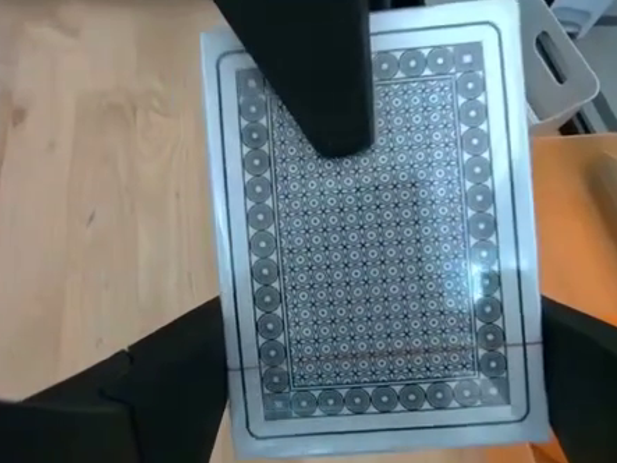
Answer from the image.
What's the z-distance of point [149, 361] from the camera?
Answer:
71 mm
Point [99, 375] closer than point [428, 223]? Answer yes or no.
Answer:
Yes
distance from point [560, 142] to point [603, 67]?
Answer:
1913 mm
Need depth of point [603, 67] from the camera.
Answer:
1818 mm
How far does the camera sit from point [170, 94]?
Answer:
393 mm
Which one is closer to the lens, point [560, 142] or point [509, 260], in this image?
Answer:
Point [509, 260]
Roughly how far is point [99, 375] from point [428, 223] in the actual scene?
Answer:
66 mm
